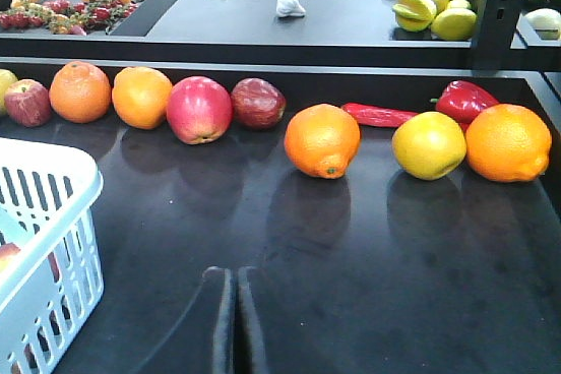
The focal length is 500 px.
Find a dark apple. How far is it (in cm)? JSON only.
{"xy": [259, 104], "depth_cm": 70.7}
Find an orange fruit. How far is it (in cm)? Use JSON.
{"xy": [322, 134], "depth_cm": 59.6}
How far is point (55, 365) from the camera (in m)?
0.431
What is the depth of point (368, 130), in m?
0.736
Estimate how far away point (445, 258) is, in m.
0.523
